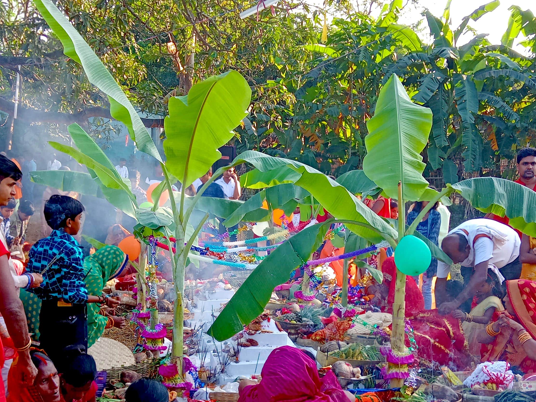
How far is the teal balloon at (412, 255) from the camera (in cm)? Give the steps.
Opposite edges: (411, 234), (412, 276)
True size ≈ 29.9 cm
Size in pixels = √((412 − 411)² + (276 − 234)²) = 42 px
Focal length ≈ 610 px
Distance = focal length × true size ÷ size in pixels = 610 × 29.9 ÷ 42 = 434.3 cm
